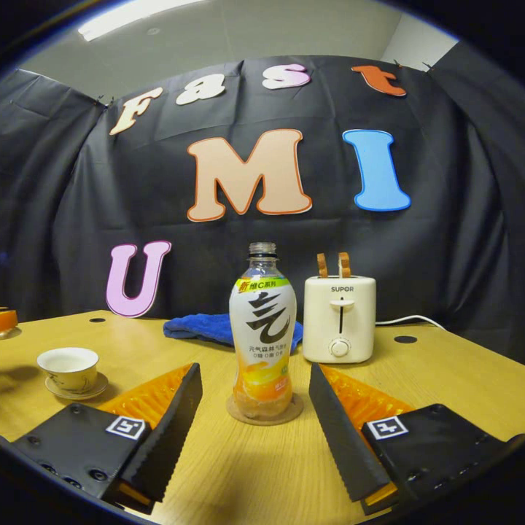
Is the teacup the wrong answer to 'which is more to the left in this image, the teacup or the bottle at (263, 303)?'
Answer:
No
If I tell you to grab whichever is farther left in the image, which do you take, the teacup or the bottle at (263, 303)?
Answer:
The teacup
